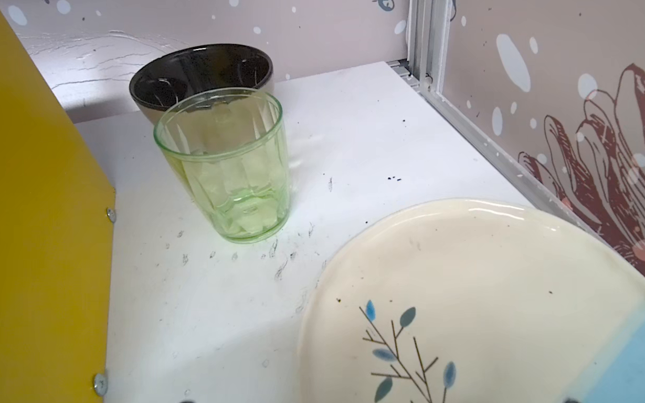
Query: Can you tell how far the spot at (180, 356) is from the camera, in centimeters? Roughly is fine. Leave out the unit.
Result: 21
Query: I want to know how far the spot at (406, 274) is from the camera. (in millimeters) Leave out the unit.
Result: 217
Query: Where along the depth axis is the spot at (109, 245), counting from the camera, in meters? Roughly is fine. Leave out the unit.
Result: 0.27
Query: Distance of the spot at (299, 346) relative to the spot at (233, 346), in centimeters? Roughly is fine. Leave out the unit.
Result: 4
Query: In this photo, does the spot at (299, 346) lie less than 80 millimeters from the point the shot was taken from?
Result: no
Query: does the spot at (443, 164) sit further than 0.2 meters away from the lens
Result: yes
